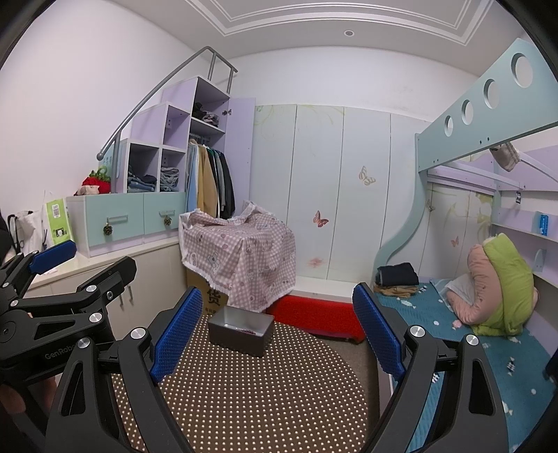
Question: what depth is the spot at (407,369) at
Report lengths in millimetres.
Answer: Approx. 58 millimetres

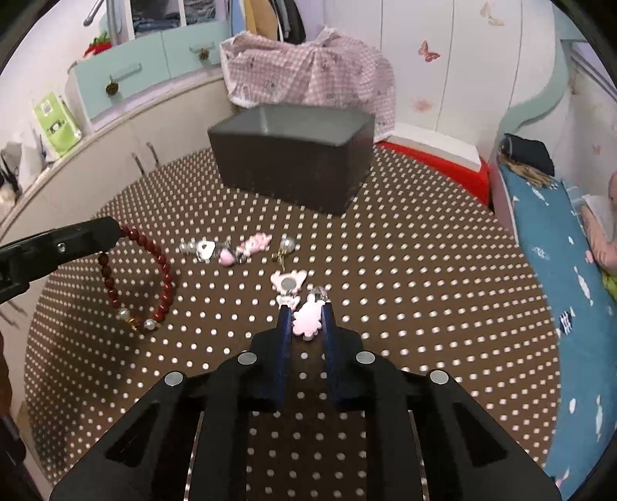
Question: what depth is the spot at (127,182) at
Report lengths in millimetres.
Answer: Approx. 644 millimetres

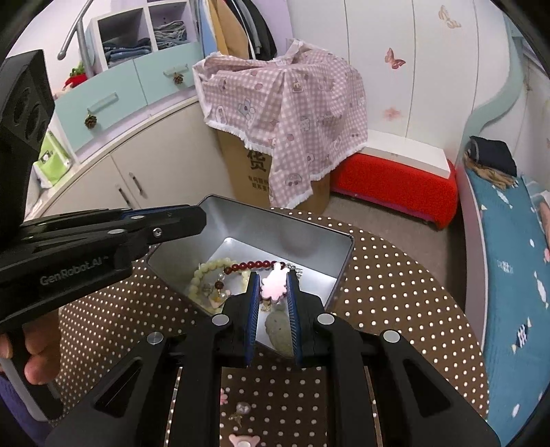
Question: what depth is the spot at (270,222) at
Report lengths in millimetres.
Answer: Approx. 183 millimetres

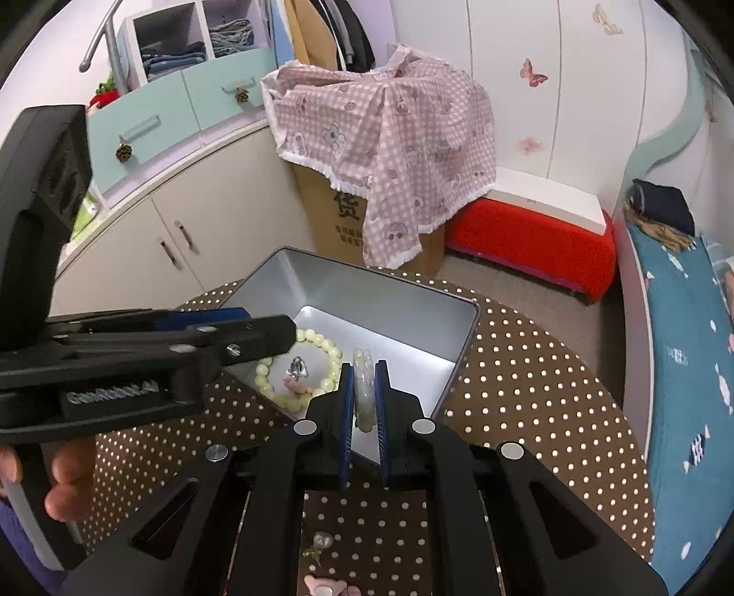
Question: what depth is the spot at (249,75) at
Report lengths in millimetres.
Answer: Approx. 695 millimetres

